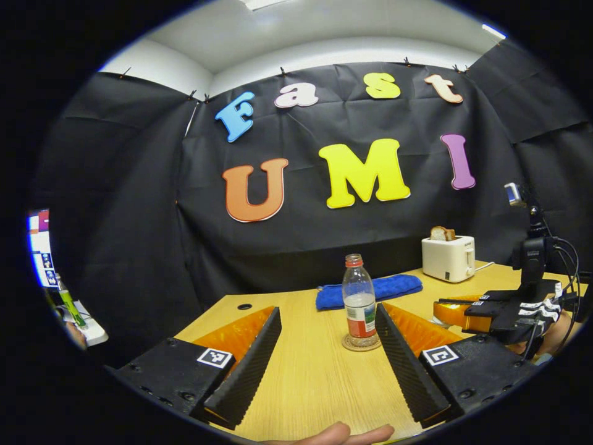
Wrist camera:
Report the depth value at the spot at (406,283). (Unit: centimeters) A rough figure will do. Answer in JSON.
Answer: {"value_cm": 51}
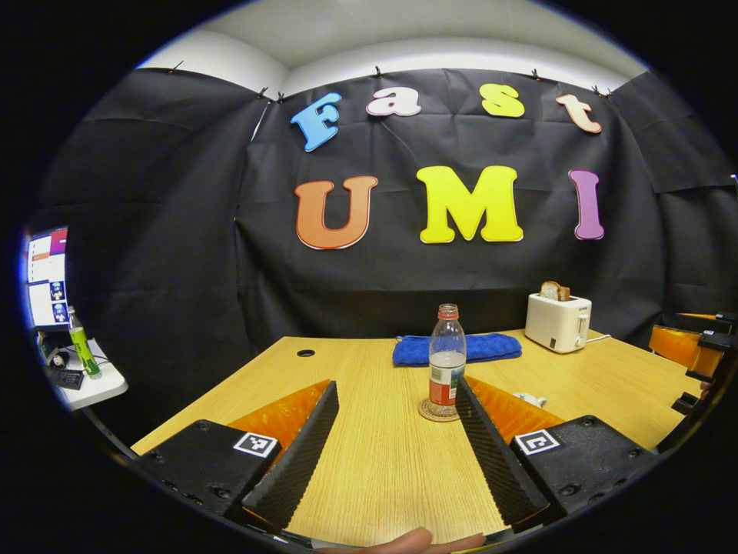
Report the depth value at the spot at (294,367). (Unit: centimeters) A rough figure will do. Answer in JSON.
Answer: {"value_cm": 55}
